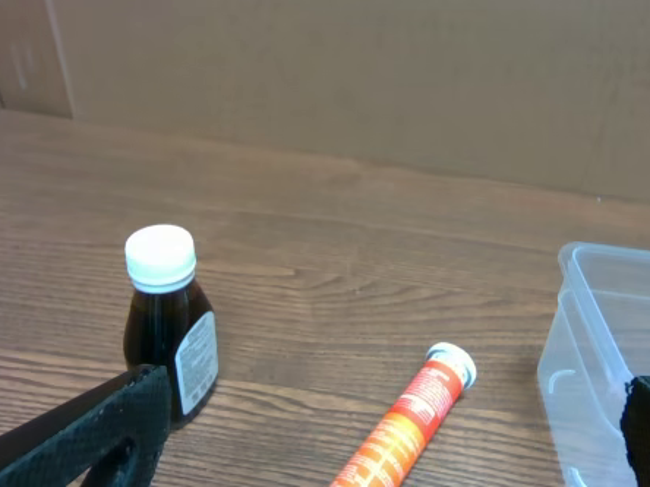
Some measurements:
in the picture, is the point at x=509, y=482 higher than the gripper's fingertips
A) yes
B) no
B) no
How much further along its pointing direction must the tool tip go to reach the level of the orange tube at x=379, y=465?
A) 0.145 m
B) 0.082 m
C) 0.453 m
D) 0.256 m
B) 0.082 m
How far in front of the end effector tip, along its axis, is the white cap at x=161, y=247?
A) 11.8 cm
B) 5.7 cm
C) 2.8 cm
A) 11.8 cm
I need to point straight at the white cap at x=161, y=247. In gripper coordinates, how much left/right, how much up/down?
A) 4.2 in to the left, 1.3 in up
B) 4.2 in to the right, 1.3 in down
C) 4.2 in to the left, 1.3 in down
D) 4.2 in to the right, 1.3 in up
C) 4.2 in to the left, 1.3 in down
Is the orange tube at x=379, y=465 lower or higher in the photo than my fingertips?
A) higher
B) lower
B) lower
